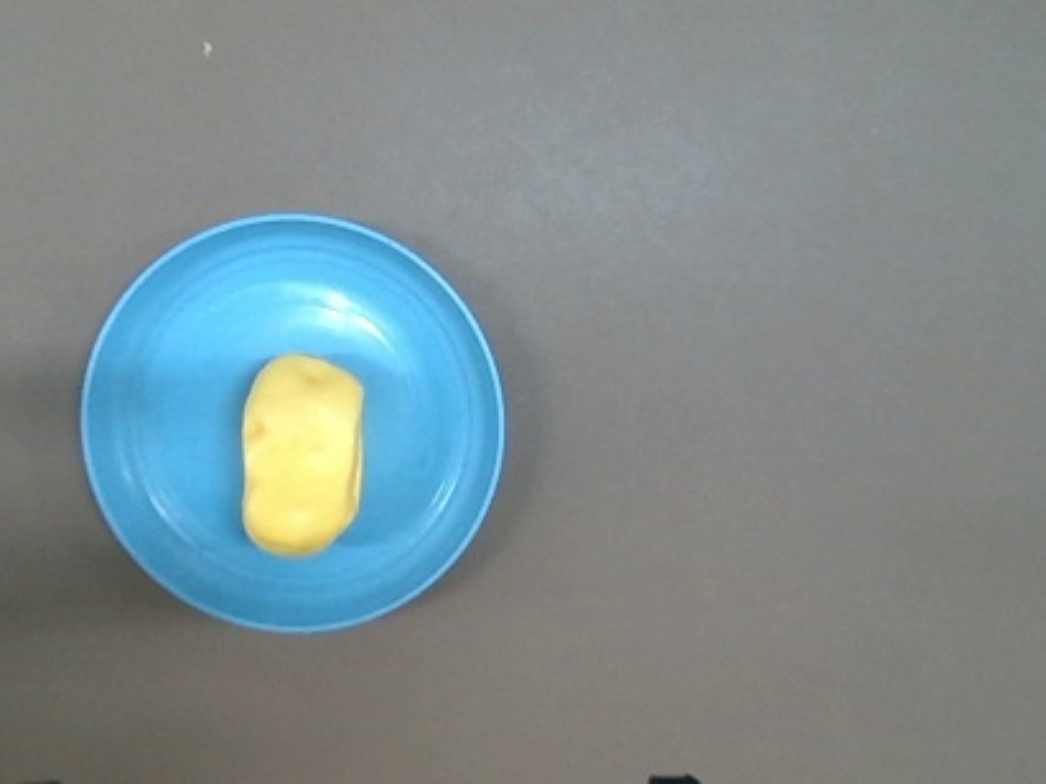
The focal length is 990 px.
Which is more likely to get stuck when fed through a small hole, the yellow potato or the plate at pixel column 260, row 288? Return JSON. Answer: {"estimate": "the plate"}
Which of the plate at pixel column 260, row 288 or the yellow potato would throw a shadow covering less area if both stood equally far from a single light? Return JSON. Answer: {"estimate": "the yellow potato"}
